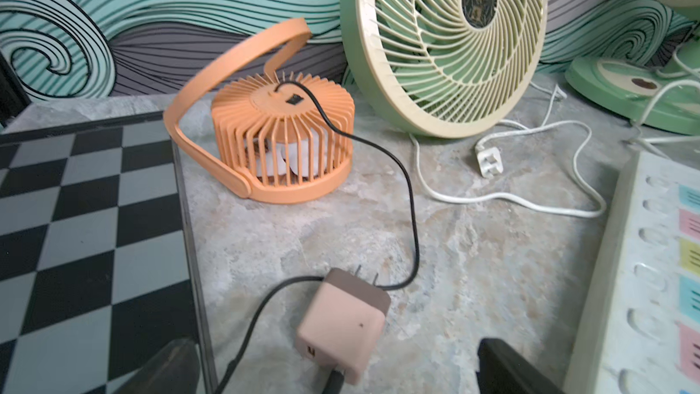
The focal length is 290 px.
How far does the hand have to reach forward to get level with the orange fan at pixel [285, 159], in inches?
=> 5.7 inches
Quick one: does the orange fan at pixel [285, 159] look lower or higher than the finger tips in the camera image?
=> higher
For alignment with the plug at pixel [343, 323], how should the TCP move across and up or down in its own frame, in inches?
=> right 0.1 inches, then down 1.7 inches
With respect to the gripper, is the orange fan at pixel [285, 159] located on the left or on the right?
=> left
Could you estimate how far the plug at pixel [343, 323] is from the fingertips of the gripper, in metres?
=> 0.061 metres
